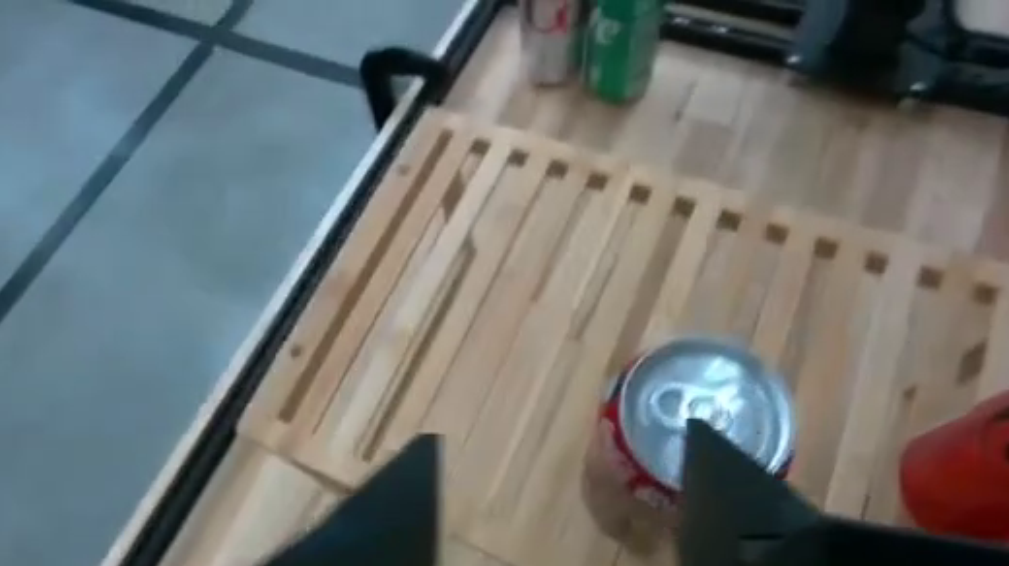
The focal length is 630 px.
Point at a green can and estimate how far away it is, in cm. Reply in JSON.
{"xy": [629, 37], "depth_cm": 54.6}
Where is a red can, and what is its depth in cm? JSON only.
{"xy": [982, 466], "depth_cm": 24.3}
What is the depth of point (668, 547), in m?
0.304
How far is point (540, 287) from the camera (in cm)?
37.2
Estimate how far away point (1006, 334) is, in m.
0.325
